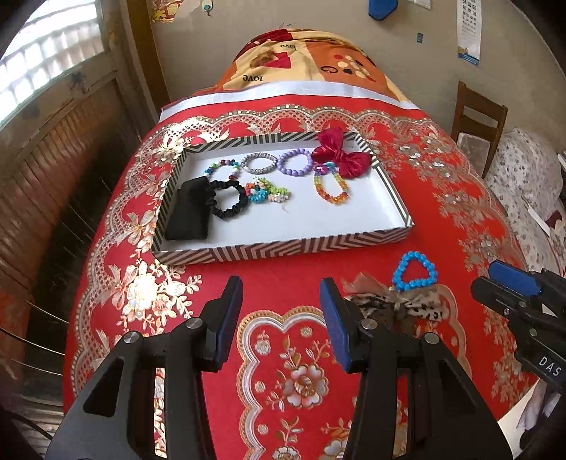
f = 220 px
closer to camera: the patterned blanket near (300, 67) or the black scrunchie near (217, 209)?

The black scrunchie.

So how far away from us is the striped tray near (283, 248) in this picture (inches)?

Approx. 9.5 inches.

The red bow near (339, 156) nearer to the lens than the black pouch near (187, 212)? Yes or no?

No.

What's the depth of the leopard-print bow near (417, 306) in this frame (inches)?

Approx. 7.8 inches.

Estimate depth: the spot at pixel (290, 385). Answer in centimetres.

Approx. 17.9 centimetres.

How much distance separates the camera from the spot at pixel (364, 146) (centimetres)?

Approx. 34.5 centimetres.

